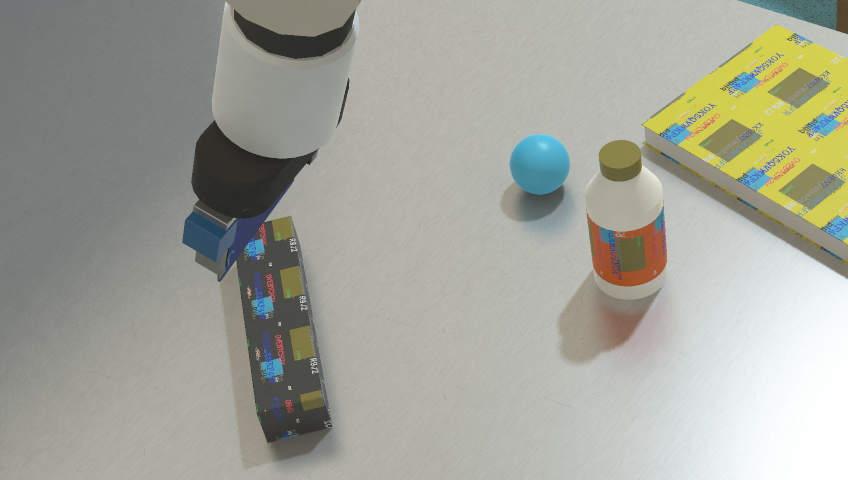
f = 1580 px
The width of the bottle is 0.055 m.
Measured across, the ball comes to 0.047 m.
